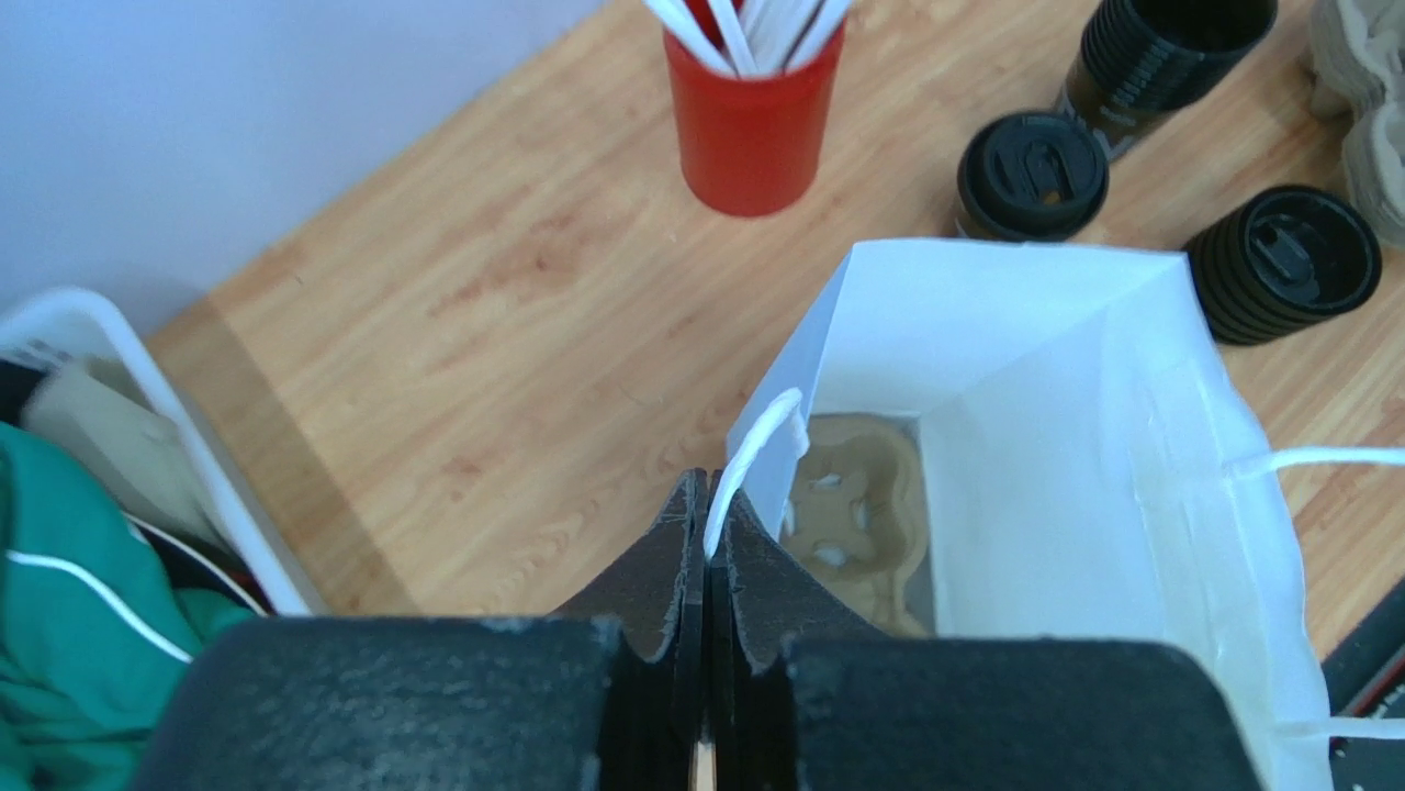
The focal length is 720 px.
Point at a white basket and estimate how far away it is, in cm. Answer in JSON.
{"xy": [66, 325], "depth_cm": 42.8}
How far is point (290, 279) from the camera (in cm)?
53.6
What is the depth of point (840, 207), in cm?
53.7
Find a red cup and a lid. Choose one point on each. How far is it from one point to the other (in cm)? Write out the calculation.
Red cup: pixel (749, 119), depth ≈ 41.9 cm
Lid: pixel (1036, 160), depth ≈ 42.5 cm
Gap across the image ≈ 17.4 cm
Depth gap = 42.5 - 41.9 = 0.6 cm
Straight-line distance = sqrt(gap across the image^2 + depth gap^2) = sqrt(17.4^2 + 0.6^2) = 17.4 cm
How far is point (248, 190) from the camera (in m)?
0.495
